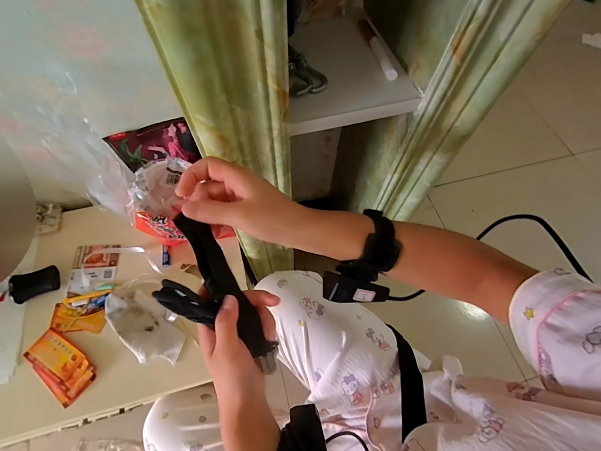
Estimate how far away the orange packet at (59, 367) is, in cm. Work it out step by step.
Edge pixels: (35, 342), (84, 390)
Physical size ≈ 11.4 cm
Apparent size = sqrt((84 - 35)^2 + (390 - 342)^2) = 69 px
Focal length ≈ 300 px
Depth = focal length * physical size / apparent size = 300 * 11.4 / 69 = 49.6 cm
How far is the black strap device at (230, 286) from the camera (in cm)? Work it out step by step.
Edge pixels: (181, 213), (272, 372)
Physical size ≈ 17.6 cm
Apparent size = sqrt((272 - 181)^2 + (372 - 213)^2) = 183 px
Depth = focal length * physical size / apparent size = 300 * 17.6 / 183 = 28.9 cm
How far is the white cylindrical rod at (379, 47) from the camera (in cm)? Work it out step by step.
Edge pixels: (361, 18), (394, 80)
Physical size ≈ 9.0 cm
Apparent size = sqrt((394 - 361)^2 + (80 - 18)^2) = 70 px
Depth = focal length * physical size / apparent size = 300 * 9.0 / 70 = 38.6 cm
